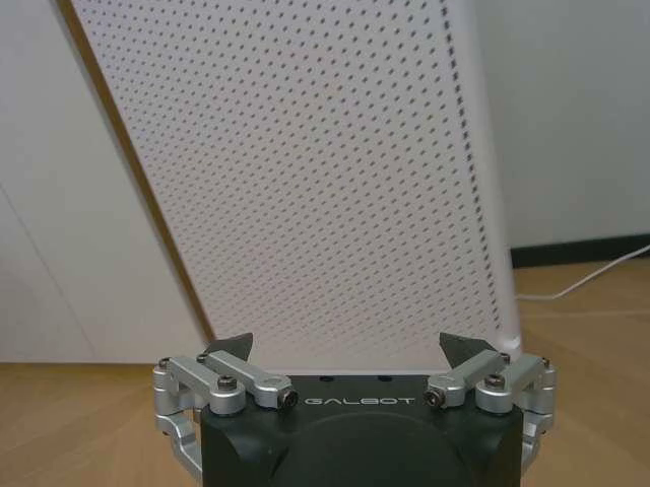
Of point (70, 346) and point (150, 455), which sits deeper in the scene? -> Point (70, 346).
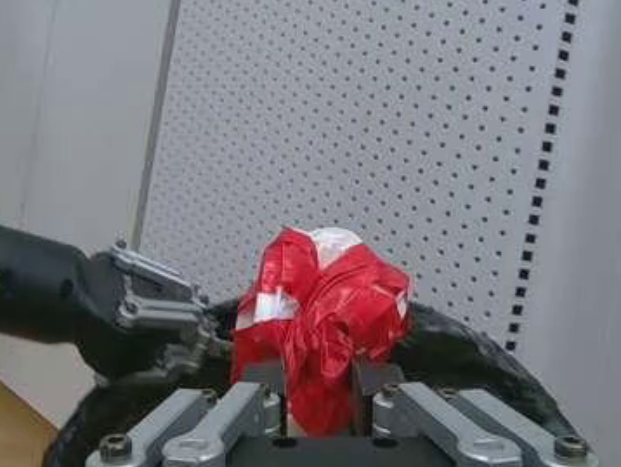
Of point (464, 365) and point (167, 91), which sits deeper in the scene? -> Point (167, 91).
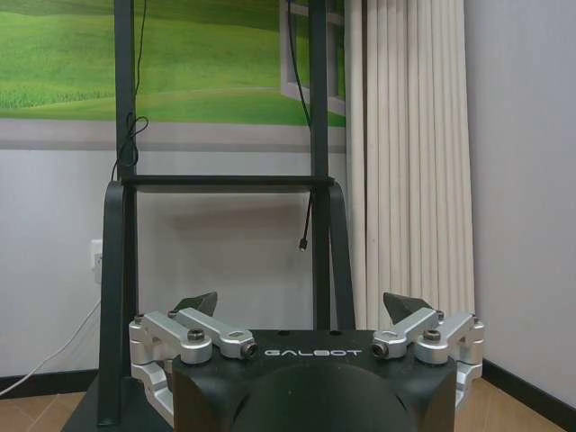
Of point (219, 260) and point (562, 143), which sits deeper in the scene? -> Point (219, 260).
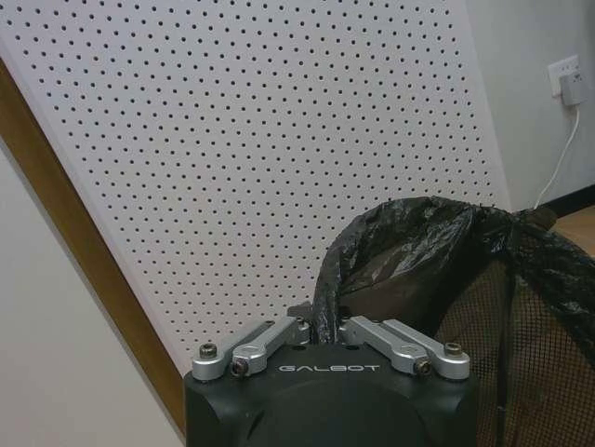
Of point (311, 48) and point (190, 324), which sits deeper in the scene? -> Point (190, 324).
